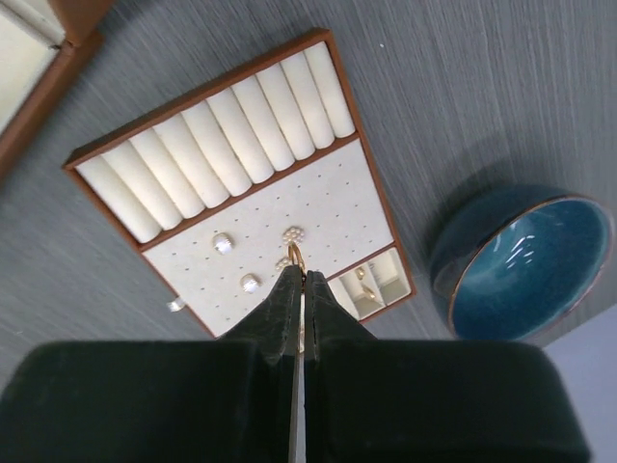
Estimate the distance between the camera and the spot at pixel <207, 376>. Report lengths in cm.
3.2 cm.
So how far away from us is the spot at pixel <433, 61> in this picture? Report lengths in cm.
24.2 cm.
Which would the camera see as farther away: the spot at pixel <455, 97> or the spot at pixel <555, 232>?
The spot at pixel <555, 232>.
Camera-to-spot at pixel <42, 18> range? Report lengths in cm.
13.0 cm.
